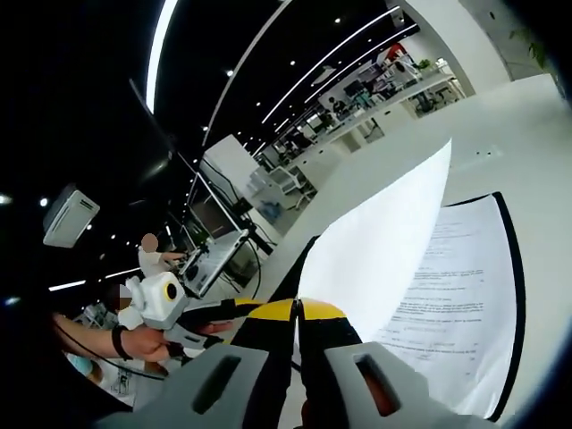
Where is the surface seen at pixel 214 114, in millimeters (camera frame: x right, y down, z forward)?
(-1643, -2157, 3245)

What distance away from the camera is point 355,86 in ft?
13.73

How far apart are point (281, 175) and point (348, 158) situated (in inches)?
96.80

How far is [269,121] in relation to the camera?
523.1cm

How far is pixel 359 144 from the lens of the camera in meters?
2.93

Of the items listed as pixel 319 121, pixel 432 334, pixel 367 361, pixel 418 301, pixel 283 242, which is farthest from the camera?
pixel 319 121

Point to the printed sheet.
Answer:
(457,285)

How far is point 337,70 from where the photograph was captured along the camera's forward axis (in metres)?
4.30

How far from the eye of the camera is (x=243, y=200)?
446.5cm

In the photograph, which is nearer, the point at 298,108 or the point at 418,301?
the point at 418,301

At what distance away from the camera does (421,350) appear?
122 millimetres

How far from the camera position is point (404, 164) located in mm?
477

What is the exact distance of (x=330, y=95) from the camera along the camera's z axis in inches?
185.09

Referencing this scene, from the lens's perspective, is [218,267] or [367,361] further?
[218,267]

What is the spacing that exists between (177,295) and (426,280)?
336 millimetres

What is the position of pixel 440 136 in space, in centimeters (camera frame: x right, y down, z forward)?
(47.5, -26.7, 42.9)

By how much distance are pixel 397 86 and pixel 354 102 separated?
64.17 inches

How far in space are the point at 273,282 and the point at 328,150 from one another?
236.5 cm
